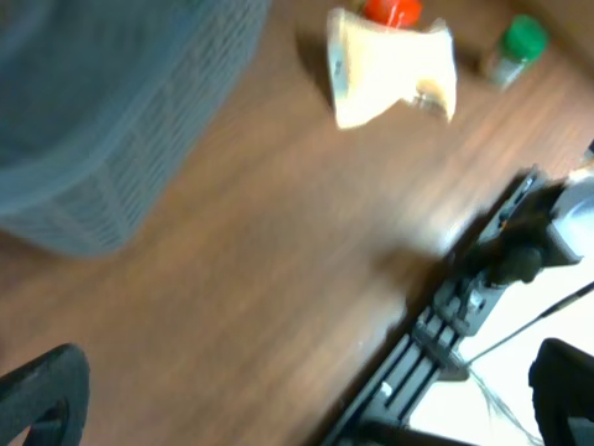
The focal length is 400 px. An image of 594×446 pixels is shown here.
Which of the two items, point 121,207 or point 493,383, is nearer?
point 121,207

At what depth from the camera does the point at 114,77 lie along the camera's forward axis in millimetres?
470

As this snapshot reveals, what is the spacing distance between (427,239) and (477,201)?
4.37 inches

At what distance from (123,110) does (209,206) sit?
0.287m

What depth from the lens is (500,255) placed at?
1.422 ft

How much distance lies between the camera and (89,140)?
0.180 m

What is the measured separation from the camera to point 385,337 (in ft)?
1.546

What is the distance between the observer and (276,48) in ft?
1.887

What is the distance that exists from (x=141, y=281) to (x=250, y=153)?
0.650ft

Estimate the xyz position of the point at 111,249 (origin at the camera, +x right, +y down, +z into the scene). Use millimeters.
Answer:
(-176, 25, 397)

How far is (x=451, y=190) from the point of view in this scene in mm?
563

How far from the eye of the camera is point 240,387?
0.420 metres

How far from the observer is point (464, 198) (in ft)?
1.851

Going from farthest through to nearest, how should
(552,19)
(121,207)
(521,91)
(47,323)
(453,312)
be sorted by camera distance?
(552,19) > (521,91) > (453,312) > (47,323) > (121,207)

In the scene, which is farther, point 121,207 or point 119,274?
point 119,274

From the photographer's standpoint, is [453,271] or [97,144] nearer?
[97,144]

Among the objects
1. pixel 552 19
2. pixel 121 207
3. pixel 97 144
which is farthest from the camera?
pixel 552 19

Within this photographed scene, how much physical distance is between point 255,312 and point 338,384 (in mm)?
122

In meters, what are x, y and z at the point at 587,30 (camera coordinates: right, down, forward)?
(0.559, -0.371, 0.726)

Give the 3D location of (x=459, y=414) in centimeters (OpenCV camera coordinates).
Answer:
(19.2, 22.6, 45.8)

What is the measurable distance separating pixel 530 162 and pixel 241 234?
47.6 centimetres

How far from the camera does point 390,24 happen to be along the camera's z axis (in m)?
0.623

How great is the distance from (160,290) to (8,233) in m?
0.157
